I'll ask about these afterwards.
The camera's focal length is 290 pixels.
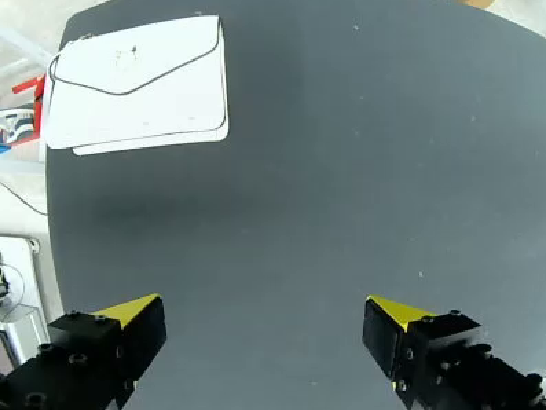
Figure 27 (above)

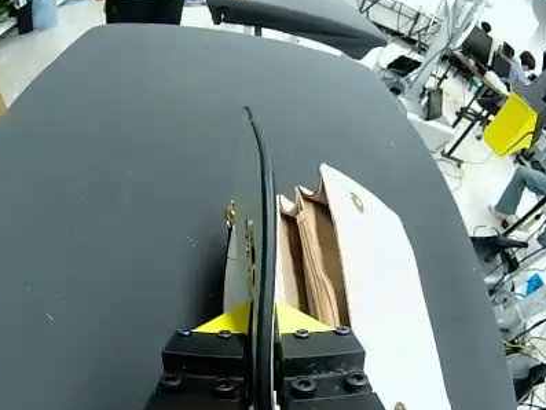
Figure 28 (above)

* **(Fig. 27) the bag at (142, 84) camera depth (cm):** 24
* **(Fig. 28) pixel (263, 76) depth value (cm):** 47
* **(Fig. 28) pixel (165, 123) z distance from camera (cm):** 33
